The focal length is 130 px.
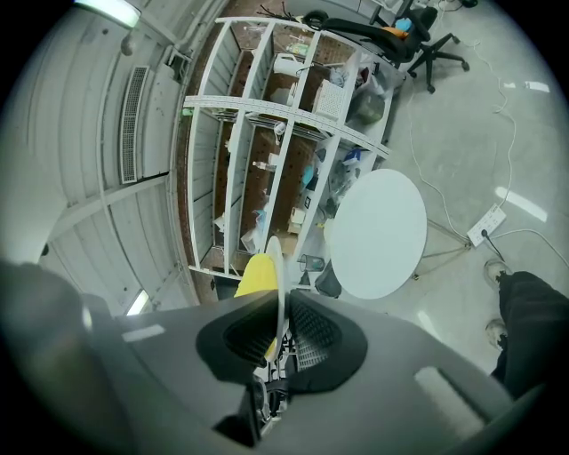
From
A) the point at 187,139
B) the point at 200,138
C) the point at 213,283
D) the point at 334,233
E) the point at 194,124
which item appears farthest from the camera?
the point at 213,283

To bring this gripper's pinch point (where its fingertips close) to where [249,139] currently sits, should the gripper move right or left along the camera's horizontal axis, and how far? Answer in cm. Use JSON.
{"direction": "left", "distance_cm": 42.3}

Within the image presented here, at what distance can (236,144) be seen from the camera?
3.227ft

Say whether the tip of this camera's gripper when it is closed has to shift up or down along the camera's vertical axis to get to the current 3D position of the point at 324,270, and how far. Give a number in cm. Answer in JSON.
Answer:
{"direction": "down", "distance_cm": 52.4}

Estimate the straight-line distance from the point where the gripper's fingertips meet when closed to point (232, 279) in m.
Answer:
2.244

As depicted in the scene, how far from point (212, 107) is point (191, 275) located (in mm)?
3066

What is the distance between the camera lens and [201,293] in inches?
111.89

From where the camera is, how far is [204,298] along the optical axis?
2932 millimetres

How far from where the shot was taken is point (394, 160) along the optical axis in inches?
38.87

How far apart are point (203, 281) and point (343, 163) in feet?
11.298

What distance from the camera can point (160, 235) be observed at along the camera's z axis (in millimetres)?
1836

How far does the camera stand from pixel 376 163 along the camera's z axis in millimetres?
1208

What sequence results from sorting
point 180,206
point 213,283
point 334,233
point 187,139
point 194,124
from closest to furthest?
point 334,233
point 194,124
point 187,139
point 180,206
point 213,283

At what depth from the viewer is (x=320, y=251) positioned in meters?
1.794

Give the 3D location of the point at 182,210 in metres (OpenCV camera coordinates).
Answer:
(-1.663, -0.251, 1.845)

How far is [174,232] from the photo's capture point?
1846 millimetres

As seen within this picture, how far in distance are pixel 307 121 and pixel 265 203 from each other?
118.5 cm

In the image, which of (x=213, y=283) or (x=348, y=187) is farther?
(x=213, y=283)

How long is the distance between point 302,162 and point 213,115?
1189mm

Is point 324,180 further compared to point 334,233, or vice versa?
point 324,180

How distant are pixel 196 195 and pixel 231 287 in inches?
63.31

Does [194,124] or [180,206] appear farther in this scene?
[180,206]

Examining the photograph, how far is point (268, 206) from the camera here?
4.139 feet

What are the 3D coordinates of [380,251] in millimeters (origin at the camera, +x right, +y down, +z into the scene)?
(308, 83, 390)

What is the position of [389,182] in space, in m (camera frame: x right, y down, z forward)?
(0.341, -0.143, 0.372)

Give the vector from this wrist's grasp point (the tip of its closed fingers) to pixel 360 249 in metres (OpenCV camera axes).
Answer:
(0.296, 0.039, 0.381)

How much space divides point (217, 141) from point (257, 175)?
26.43 inches
